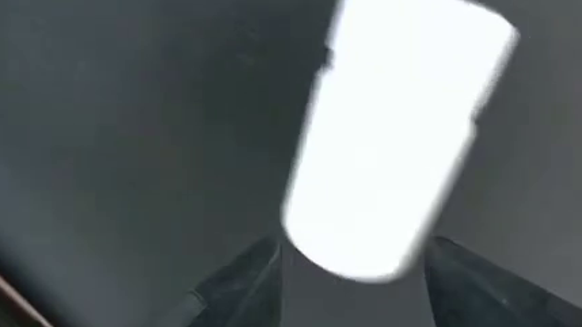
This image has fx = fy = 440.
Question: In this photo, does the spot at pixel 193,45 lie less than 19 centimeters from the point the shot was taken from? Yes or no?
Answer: Yes.

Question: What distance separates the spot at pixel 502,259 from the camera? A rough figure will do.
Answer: 15 centimeters from the camera.

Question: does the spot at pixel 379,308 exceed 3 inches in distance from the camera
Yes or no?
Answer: Yes.

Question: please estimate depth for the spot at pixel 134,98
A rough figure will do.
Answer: Roughly 13 centimeters from the viewpoint.

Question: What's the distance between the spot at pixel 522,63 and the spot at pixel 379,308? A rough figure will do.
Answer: 10 centimeters or so.

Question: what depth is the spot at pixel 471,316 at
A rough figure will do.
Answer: It's 8 centimeters away.

